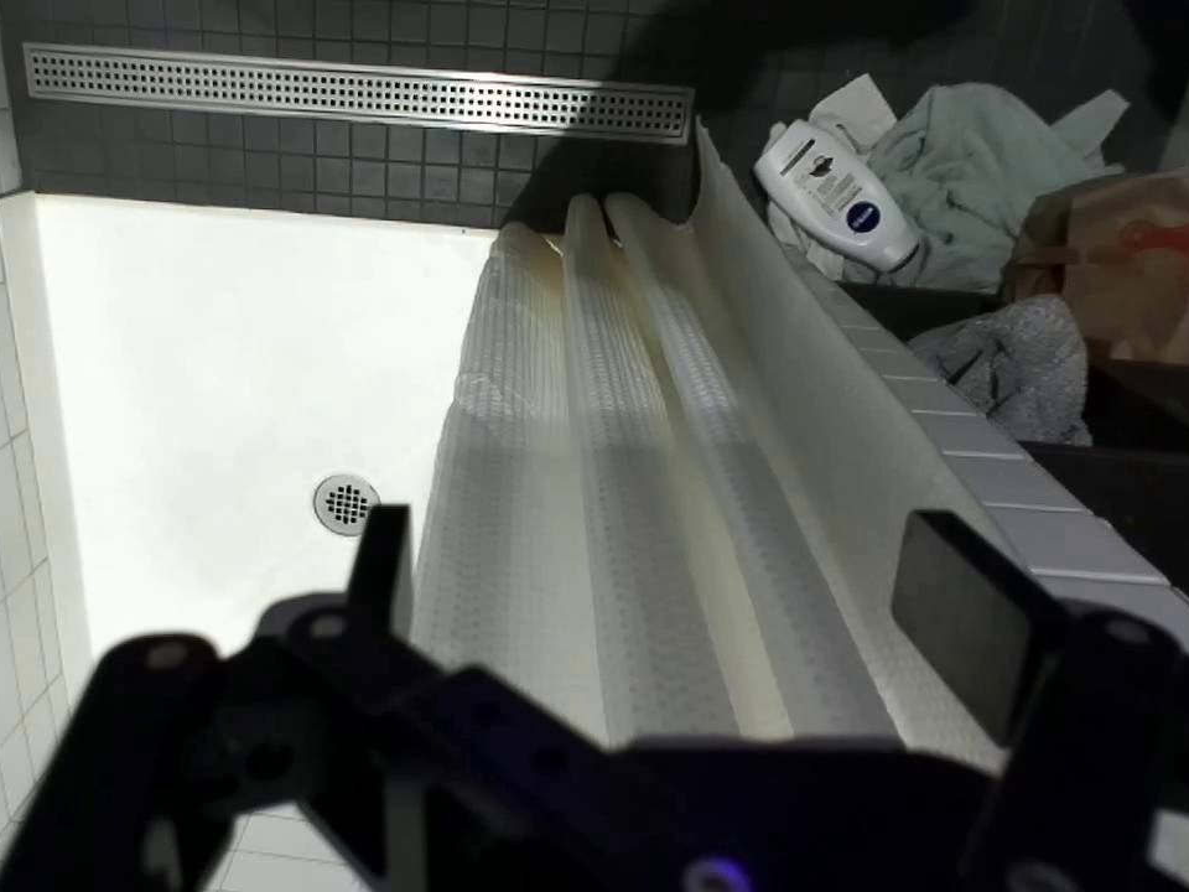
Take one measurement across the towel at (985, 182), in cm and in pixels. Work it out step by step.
Physical size: about 25.8 cm
Endpoints: (978, 290), (992, 86)
Size in pixels = sqrt((992 - 978)^2 + (290 - 86)^2) = 204 px
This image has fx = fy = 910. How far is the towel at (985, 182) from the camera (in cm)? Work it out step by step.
Distance from the camera = focal length * physical size / size in pixels = 910 * 25.8 / 204 = 115.1 cm
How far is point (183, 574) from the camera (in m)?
1.645
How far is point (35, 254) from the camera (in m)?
1.359
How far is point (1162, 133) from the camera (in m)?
1.162
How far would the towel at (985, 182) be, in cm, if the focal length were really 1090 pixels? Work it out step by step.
Distance from the camera = focal length * physical size / size in pixels = 1090 * 25.8 / 204 = 137.9 cm
